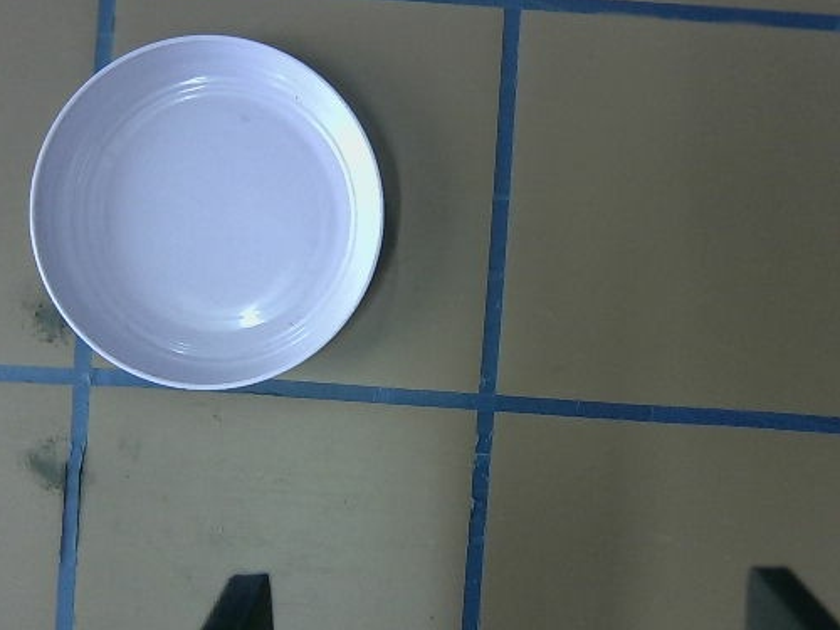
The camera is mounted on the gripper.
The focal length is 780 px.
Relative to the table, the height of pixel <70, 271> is 1.6 cm.
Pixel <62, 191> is 1.6 cm above the table.
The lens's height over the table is 45.8 cm.
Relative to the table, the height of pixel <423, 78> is 0.0 cm.
